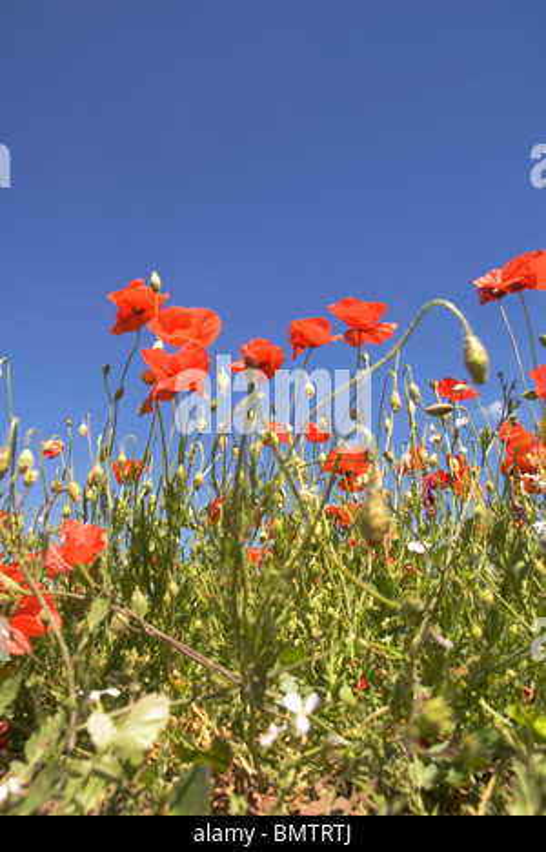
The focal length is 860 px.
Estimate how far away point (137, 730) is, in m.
0.366
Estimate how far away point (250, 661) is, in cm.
40.3
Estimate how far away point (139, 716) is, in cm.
37.1
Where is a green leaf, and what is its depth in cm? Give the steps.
Position in the image: (142, 725)
Opposite edges: (124, 750), (164, 696)
Size in the image = √((164 - 124)² + (750 - 696)²) = 67 px
Real size ≈ 2.9 cm
Depth = focal length · real size / size in the image = 860 · 2.9 / 67 = 37.2 cm
